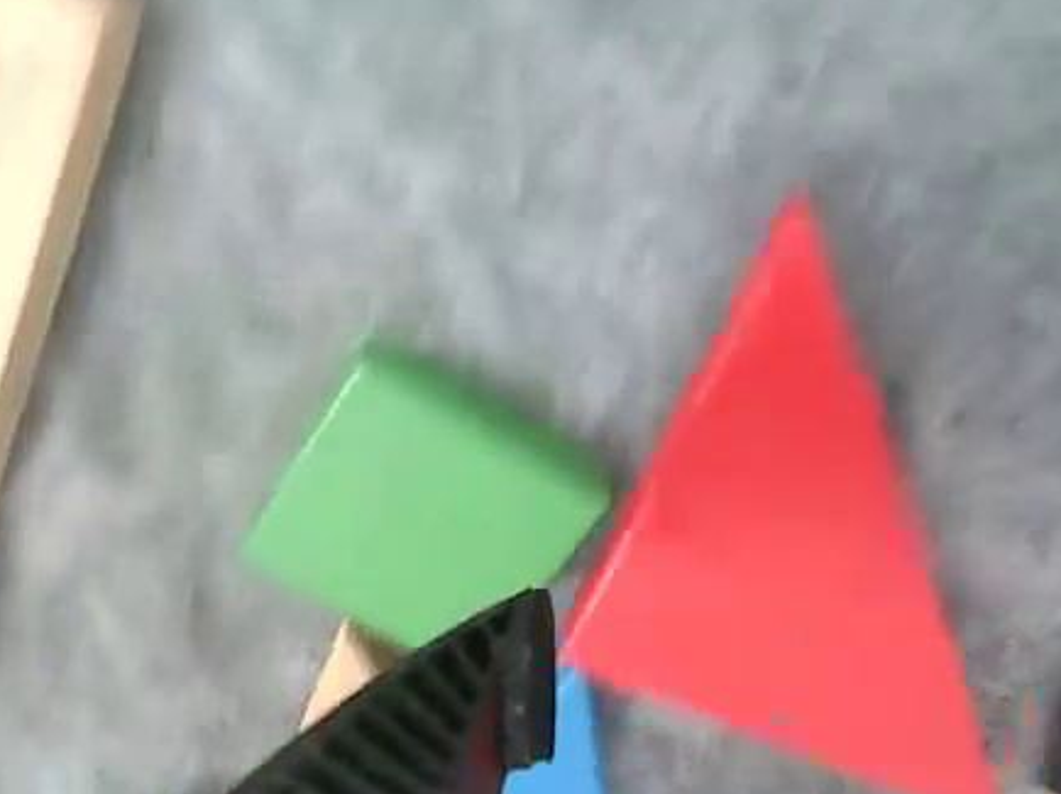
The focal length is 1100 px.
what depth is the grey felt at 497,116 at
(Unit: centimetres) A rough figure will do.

Approx. 12 cm.

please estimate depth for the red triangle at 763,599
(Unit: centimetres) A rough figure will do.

Approx. 14 cm.

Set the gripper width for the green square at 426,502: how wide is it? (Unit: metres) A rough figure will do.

Approx. 0.03 m.

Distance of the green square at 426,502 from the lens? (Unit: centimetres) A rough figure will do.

Approx. 14 cm.

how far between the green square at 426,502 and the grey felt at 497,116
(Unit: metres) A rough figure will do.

Approx. 0.05 m.

